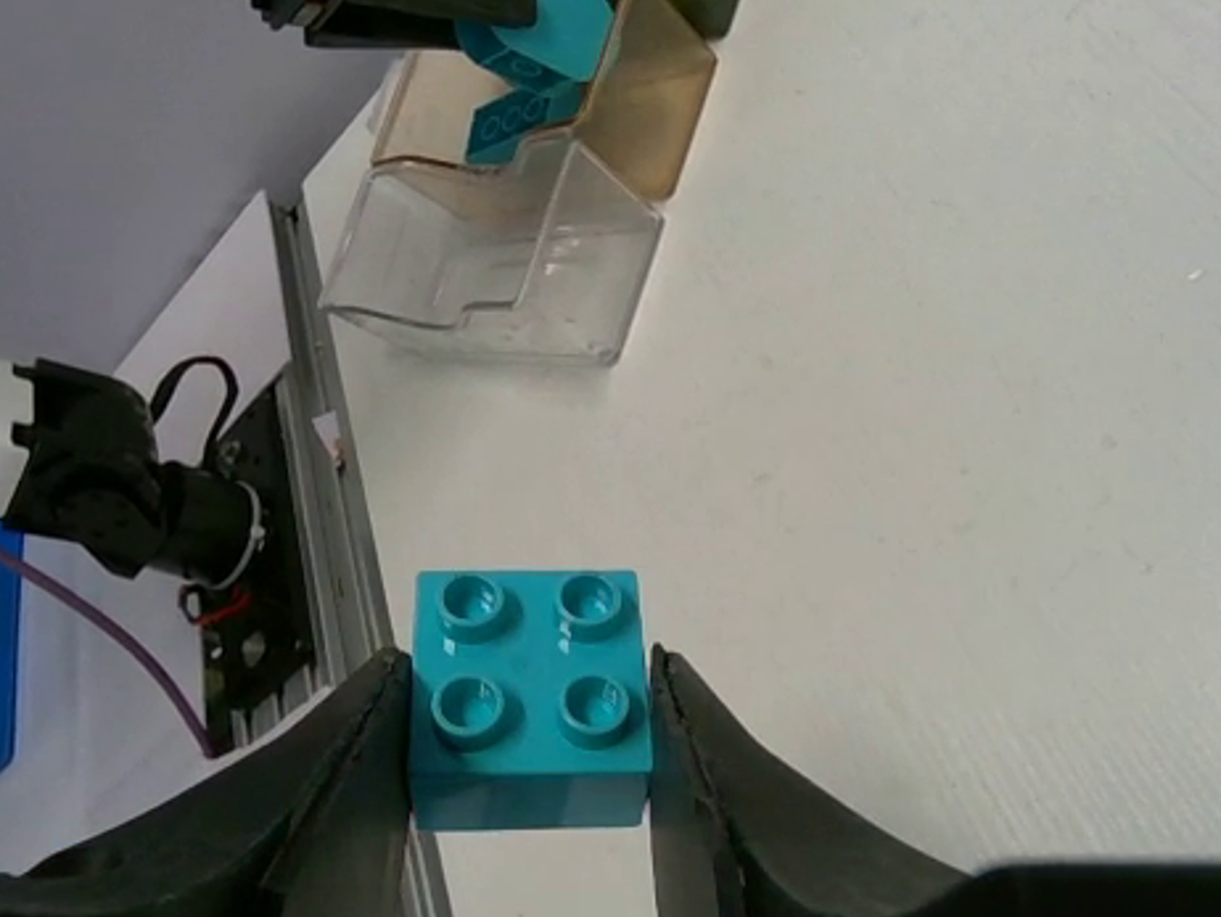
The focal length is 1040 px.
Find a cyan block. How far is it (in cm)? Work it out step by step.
Pixel: (529, 728)
Opposite edges: (531, 572), (531, 828)
Size in pixels = 828 − 572 = 256 px
Real size ≈ 3.5 cm
Distance = focal length × real size ÷ size in pixels = 1040 × 3.5 ÷ 256 = 14.2 cm
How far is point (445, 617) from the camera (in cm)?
13.6
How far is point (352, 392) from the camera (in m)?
0.607
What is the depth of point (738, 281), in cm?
42.6
